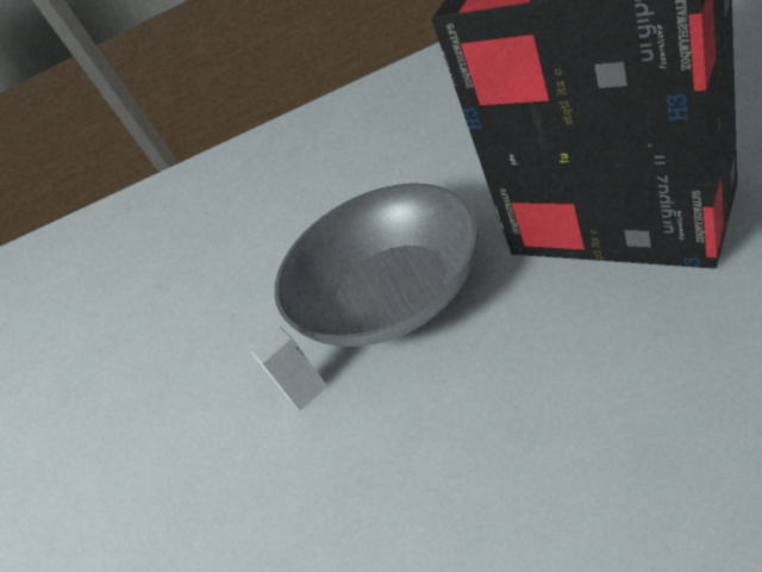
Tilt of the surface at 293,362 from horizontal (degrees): 90 deg
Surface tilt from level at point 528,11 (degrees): 90 deg
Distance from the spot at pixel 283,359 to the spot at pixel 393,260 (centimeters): 14.4 centimeters
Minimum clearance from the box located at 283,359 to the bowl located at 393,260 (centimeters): 0.9 centimeters
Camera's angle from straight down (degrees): 50 deg
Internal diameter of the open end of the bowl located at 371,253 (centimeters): 15.9 centimeters
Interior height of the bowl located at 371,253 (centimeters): 3.9 centimeters
